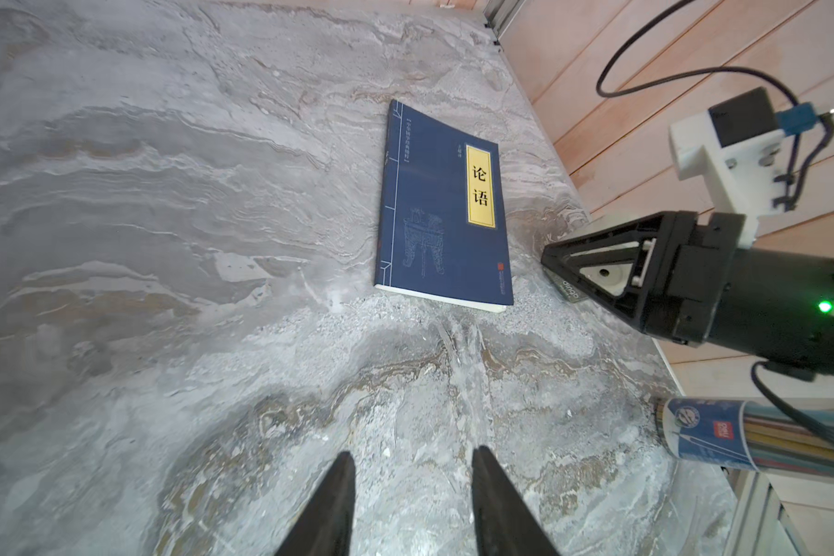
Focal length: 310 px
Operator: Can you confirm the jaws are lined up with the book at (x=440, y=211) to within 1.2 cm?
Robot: no
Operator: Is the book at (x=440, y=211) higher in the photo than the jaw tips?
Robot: Yes.
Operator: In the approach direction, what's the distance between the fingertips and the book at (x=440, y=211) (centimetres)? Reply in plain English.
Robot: Around 22.5 cm to go.
